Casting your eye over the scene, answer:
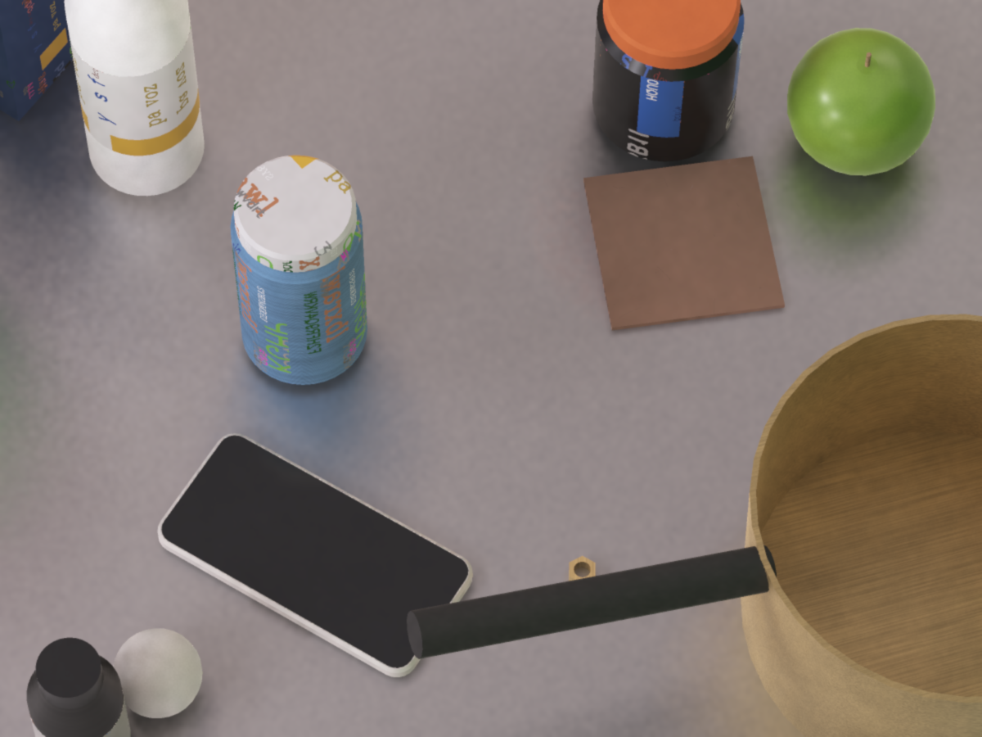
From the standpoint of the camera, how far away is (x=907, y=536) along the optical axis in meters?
1.908

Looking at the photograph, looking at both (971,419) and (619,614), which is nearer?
(619,614)

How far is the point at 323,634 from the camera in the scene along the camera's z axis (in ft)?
6.165

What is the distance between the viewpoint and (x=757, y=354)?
1.960 metres

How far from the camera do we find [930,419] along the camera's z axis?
1.925 meters

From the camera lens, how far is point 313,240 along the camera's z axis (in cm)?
184.1

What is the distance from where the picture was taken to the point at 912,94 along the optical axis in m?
1.960

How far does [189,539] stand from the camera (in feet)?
6.237

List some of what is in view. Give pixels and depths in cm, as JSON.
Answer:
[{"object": "bottle", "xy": [76, 693], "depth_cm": 176.7}, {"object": "phone", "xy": [311, 552], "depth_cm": 189.8}]

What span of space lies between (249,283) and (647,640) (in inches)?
10.22

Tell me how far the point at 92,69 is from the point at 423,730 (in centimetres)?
36.2

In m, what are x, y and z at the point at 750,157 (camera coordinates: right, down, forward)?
(0.135, -0.109, 2.011)

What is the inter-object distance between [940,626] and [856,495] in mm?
80

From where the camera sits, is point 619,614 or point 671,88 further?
point 671,88

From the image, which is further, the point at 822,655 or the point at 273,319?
the point at 273,319

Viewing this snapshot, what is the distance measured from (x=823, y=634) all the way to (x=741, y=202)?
24.5 centimetres

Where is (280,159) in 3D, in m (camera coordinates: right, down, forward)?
(-0.101, -0.100, 1.862)

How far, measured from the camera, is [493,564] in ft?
6.249
